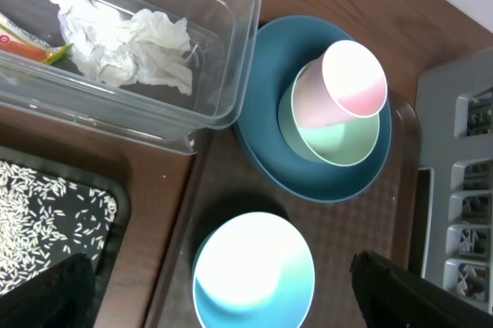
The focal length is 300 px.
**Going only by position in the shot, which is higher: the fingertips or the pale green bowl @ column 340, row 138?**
The pale green bowl @ column 340, row 138

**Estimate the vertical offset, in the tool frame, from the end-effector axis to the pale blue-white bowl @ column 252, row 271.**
Down 165 millimetres

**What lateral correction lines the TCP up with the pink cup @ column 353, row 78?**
Right 132 millimetres

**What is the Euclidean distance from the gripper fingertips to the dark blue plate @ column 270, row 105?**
About 271 millimetres

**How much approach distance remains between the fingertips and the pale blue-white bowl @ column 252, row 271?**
About 157 millimetres

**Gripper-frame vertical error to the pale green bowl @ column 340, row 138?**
Down 59 millimetres

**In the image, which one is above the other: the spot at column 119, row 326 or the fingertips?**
The fingertips

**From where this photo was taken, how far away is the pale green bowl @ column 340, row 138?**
About 352 millimetres

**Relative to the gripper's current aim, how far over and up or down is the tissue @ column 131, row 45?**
Left 81 millimetres / up 47 millimetres

